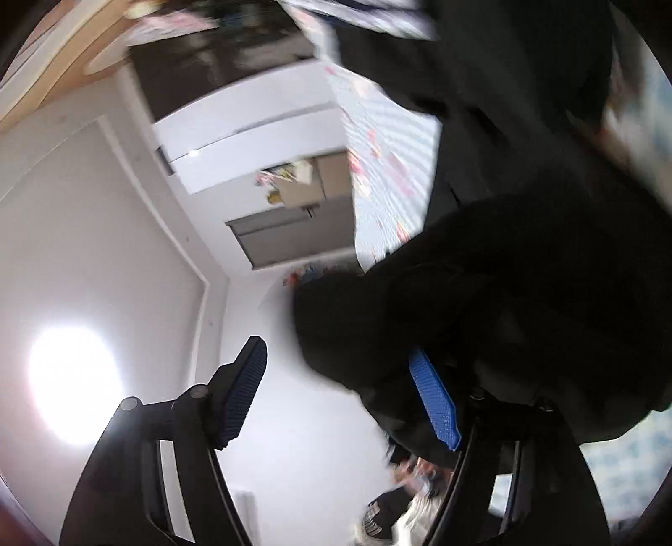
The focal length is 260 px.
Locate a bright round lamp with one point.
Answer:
[73,384]

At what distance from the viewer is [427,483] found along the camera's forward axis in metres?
0.298
